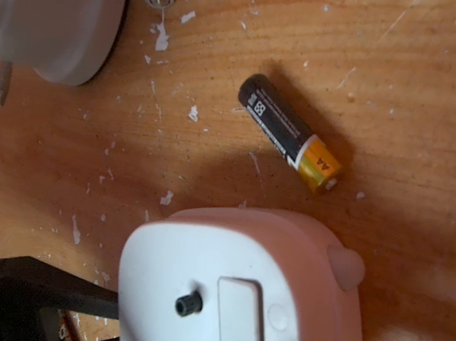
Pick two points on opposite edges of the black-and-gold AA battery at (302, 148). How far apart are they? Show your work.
Real span ~ 4.9 cm
Opposite edges: (246, 80), (333, 186)
Apparent span = sqrt((333 - 246)**2 + (186 - 80)**2) = 137 px
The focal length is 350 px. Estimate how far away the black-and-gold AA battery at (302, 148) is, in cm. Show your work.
Distance from the camera = focal length * real span / apparent span = 350 * 4.9 / 137 = 12.5 cm
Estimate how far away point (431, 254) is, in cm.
10.9
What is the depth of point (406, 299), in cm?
11.4
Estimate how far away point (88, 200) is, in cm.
23.0
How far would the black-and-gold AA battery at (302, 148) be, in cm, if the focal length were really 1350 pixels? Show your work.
Distance from the camera = focal length * real span / apparent span = 1350 * 4.9 / 137 = 48.3 cm
